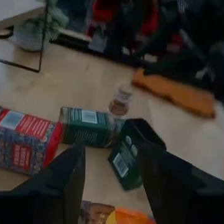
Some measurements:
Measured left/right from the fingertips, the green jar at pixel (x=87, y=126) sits 20 mm left.
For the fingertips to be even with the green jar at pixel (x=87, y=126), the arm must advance 173 mm.
